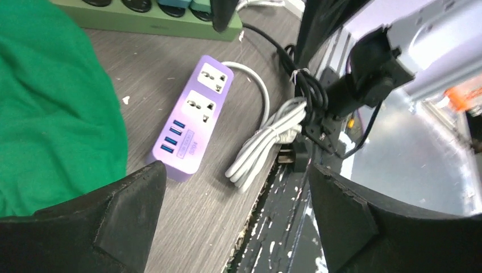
Operator: To tow the green power strip at column 112, row 17 toward the nearer side edge of the picture, do you pull it left?
(a) yes (b) no
Robot: a
Operator: Scanning the photo bottom row first and moving up, which gets encountered later, the green power strip at column 112, row 17 or the purple power strip at column 183, row 140?
(a) the purple power strip (b) the green power strip
Robot: b
